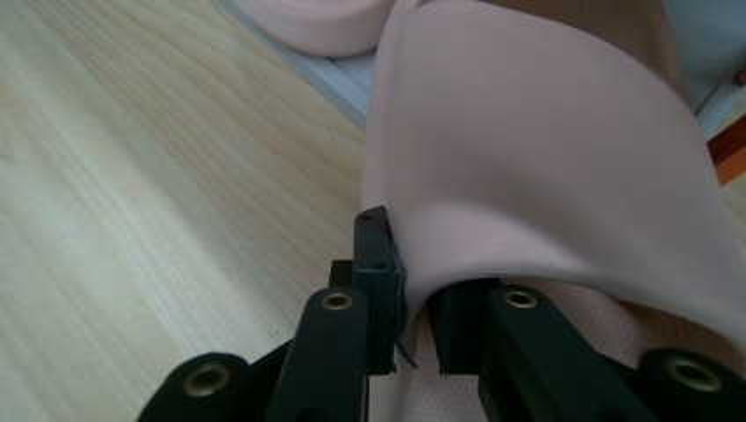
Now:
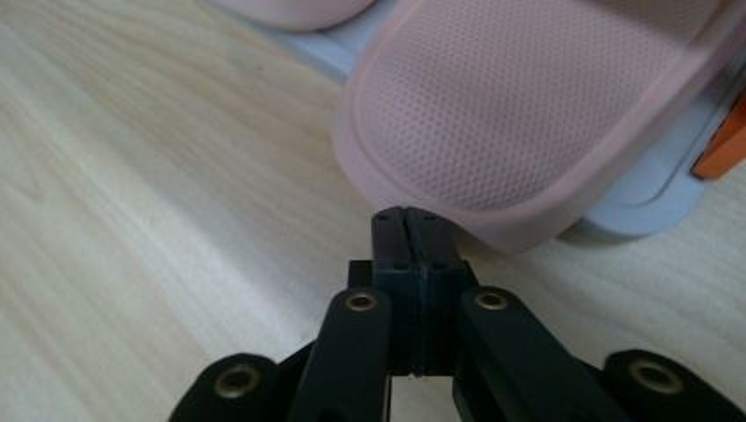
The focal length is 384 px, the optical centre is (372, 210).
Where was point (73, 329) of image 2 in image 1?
[24, 299]
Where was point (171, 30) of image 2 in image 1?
[183, 24]
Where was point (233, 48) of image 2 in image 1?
[242, 54]
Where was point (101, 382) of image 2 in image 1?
[47, 357]
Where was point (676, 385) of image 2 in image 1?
on the gripper
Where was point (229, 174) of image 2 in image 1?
[221, 170]
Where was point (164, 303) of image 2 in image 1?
[133, 284]
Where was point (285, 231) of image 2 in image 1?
[268, 232]
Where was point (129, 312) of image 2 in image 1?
[93, 288]
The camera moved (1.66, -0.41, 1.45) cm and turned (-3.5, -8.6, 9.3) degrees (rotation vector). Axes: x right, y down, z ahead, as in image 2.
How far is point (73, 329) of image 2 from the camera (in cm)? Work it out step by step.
Same point in image 1: (24, 299)
Lens distortion: small
Without the rotation = (24, 299) rotated by (3.5, 8.6, -9.3) degrees = (135, 310)
Parallax in x = 135 - 73 = 62 px
Pixels from centre = 135 - 372 = -237 px
Depth = (focal length * move right - pixels from centre * move ahead) / parallax = (384 * 1.66 - (-237) * 1.45) / 62 = (637.44 - (-343.65)) / 62 = 981.09 / 62 = 15.8 cm
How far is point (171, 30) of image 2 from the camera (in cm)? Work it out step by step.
Same point in image 1: (183, 24)
Lens distortion: small
Without the rotation = (183, 24) rotated by (3.5, 8.6, -9.3) degrees = (218, 35)
Parallax in x = 218 - 171 = 47 px
Pixels from centre = 218 - 372 = -154 px
Depth = (focal length * move right - pixels from centre * move ahead) / parallax = (384 * 1.66 - (-154) * 1.45) / 47 = (637.44 - (-223.3)) / 47 = 860.74 / 47 = 18.3 cm
